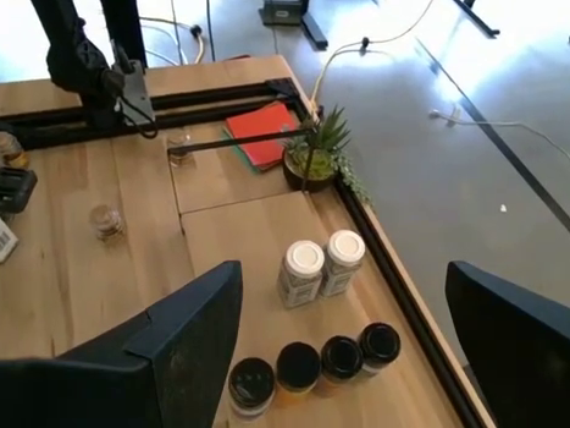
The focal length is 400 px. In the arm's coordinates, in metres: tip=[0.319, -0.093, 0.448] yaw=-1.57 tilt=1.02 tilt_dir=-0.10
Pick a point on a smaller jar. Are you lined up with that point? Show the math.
Smaller jar: pixel (378, 338)
Where the gripper would land if it went straight down: below the image
Gap right in the image ~ 0.114 m
Gap up in the image ~ 0.096 m
Image right, in the arm's axes = (cos(yaw), sin(yaw)) = (cos(-1.57), sin(-1.57)) = (0.001, -1.000)
Image up, in the arm's axes = (-sin(yaw), cos(yaw)) = (1.000, 0.001)
Move = gap right * image right + gap up * image up = 0.114 * (0.001, -1.000) + 0.096 * (1.000, 0.001) = (0.096, -0.114) m
New position = tip + move = (0.319, -0.093) + (0.096, -0.114) = (0.415, -0.207) m
Distance to move = sqrt(0.096**2 + (-0.114)**2) = 0.149 m
Lined up (within 0.02 m)? 0.149 >= 0.02, so no
